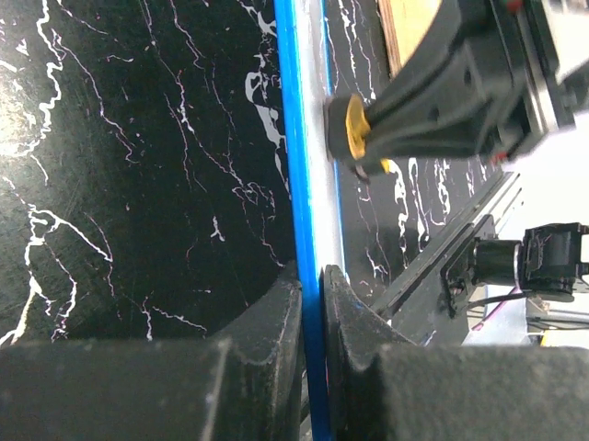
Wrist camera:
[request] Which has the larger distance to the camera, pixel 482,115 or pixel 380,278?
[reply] pixel 380,278
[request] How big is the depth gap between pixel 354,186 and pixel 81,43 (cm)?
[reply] 15.7 cm
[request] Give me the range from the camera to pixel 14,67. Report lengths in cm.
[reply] 17.0 cm
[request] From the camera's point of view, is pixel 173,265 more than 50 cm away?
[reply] no
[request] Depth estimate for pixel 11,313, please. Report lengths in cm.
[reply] 16.7 cm
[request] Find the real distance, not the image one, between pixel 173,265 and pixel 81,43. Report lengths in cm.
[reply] 11.5 cm
